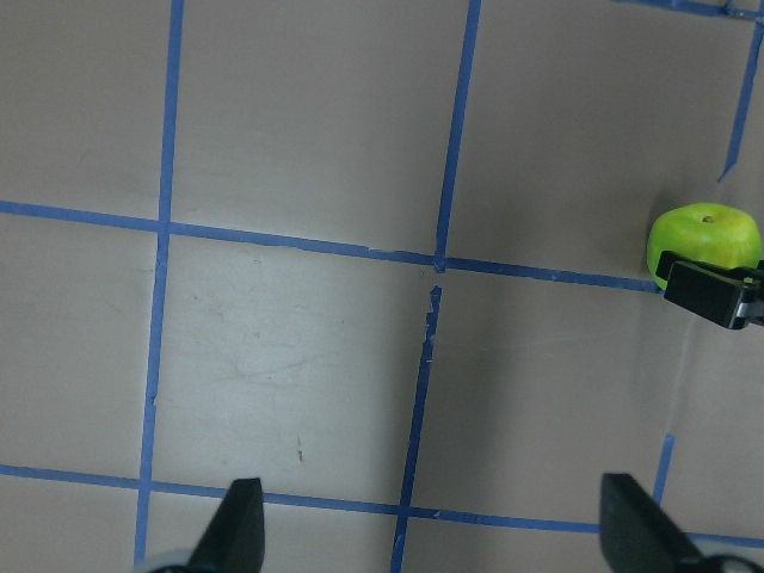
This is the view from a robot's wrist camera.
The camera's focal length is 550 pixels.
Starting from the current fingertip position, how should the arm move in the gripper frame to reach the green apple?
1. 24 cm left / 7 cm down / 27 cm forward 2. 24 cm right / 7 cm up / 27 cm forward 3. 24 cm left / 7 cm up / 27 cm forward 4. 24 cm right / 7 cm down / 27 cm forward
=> 2.
